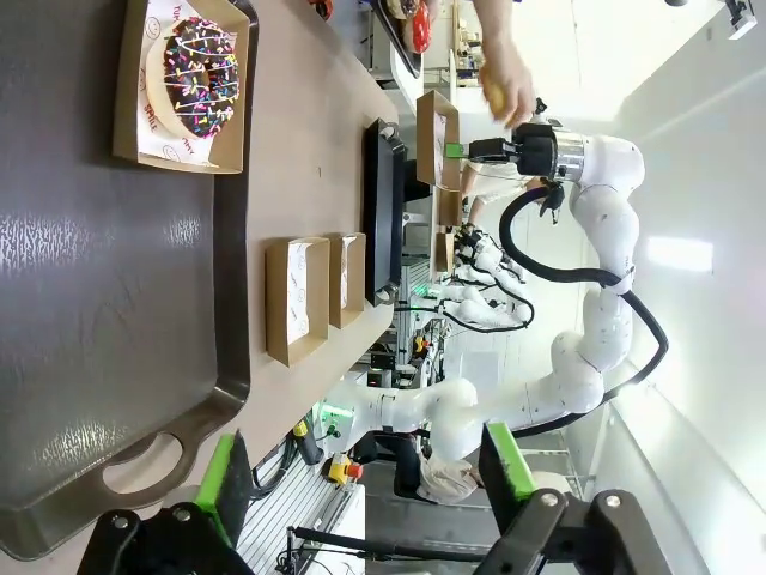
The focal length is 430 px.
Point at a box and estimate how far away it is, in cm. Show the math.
Pixel: (317, 292)
Opposite edges: (298, 238), (298, 362)
Span in the image = 362 - 238 = 124 px
True span ≈ 15.8 cm
Distance = focal length · true span / span in the image = 430 · 15.8 / 124 = 54.8 cm
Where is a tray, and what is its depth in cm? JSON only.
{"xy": [126, 346], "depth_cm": 27.5}
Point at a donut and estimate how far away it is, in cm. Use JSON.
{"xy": [193, 78], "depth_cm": 25.5}
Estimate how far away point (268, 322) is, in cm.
49.2
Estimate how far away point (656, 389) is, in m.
2.741
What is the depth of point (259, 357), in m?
0.487
